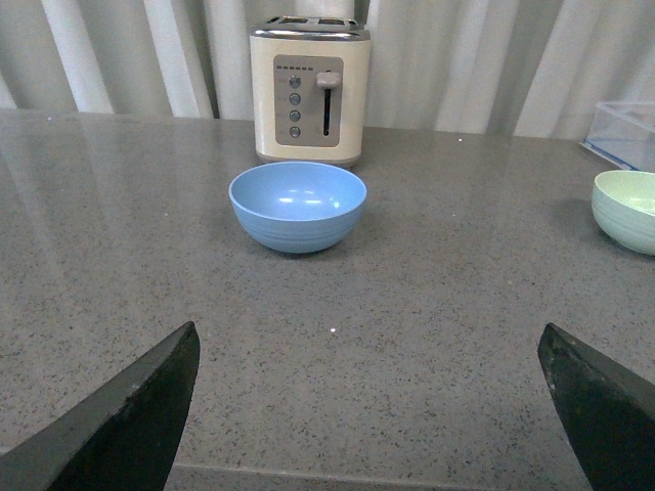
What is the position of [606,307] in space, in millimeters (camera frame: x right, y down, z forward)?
(244, 49, 354)

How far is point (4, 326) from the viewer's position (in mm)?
306

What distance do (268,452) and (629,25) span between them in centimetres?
86.5

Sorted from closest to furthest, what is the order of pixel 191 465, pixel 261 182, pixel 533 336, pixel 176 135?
pixel 191 465
pixel 533 336
pixel 261 182
pixel 176 135

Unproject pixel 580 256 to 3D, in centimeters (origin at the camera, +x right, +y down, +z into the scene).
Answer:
(26.6, 0.5, 42.6)

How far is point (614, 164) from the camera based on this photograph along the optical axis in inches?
26.37

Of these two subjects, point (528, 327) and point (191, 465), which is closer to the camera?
point (191, 465)

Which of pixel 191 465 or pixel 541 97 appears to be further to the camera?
pixel 541 97

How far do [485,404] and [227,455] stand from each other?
0.163m

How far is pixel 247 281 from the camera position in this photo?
36.8 centimetres

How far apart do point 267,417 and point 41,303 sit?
221 millimetres

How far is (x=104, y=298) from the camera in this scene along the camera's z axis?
13.36 inches

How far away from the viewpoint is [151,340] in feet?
0.984

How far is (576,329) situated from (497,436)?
138 mm

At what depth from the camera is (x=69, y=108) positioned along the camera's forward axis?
850 millimetres

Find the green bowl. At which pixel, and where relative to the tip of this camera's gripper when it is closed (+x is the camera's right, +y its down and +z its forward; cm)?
(626,210), offset (29.2, -6.3, 30.5)

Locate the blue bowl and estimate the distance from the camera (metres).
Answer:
(298, 205), 0.462 metres

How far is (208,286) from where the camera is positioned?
0.359m

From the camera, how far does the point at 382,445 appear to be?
23.6 centimetres
